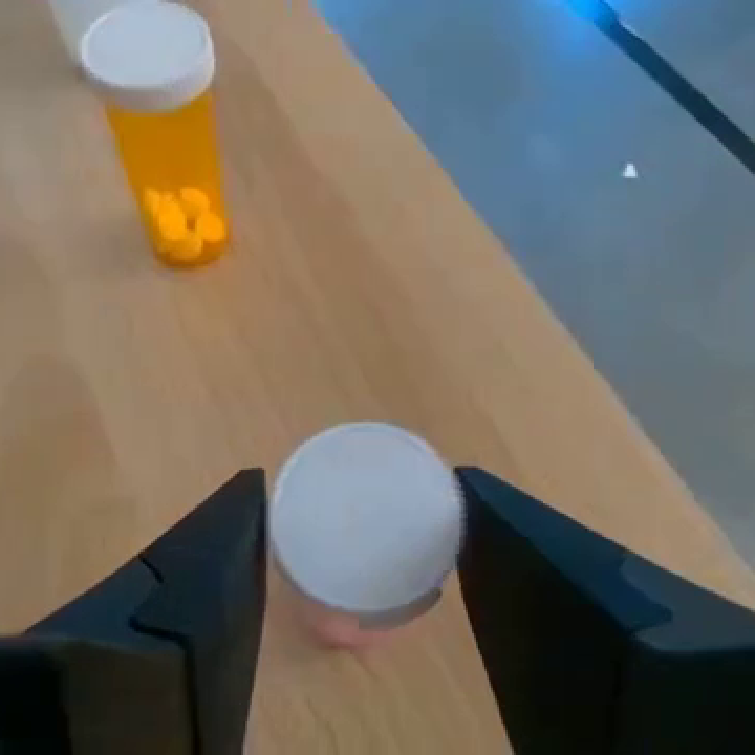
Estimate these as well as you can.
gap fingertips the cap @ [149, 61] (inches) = 3.7
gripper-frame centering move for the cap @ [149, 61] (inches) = left 1.6, then up 2.6
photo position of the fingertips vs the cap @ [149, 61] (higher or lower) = lower
